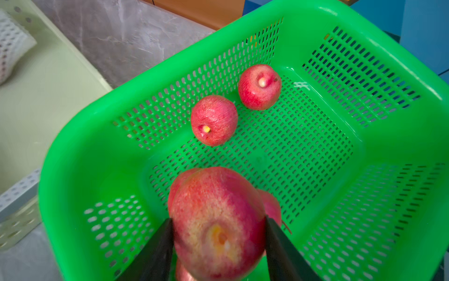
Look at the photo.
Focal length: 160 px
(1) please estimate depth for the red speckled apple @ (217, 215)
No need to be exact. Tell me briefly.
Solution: The depth of the red speckled apple @ (217, 215) is 8 cm.
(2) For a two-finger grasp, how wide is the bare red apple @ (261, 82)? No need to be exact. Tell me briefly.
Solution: The bare red apple @ (261, 82) has a width of 6 cm.
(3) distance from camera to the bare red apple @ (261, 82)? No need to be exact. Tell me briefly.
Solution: The range from the camera to the bare red apple @ (261, 82) is 21 cm.
